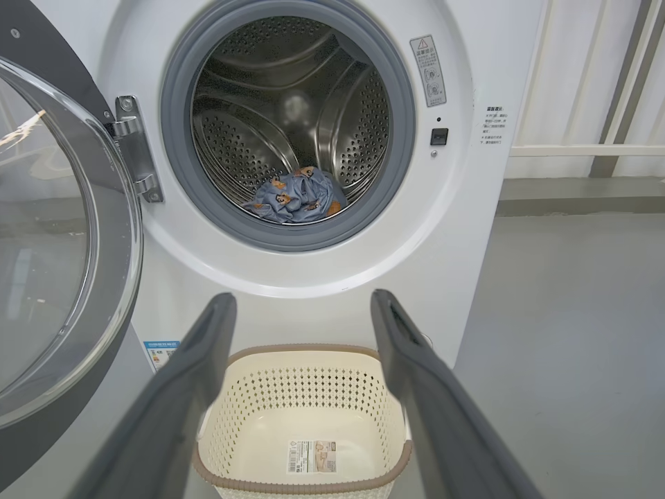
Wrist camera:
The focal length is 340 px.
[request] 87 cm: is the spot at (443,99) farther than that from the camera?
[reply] No.
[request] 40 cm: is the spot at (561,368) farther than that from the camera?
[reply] Yes.
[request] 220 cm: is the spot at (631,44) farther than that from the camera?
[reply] No.
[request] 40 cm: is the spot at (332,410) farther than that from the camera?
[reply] Yes.
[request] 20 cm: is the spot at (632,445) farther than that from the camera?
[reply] Yes.
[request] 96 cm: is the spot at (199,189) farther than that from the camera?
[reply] No.
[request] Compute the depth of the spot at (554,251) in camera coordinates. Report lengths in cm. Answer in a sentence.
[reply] Seen from the camera, the spot at (554,251) lies at a depth of 107.4 cm.
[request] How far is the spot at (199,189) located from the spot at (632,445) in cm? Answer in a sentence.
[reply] distance from the spot at (199,189) to the spot at (632,445) is roughly 75.8 cm
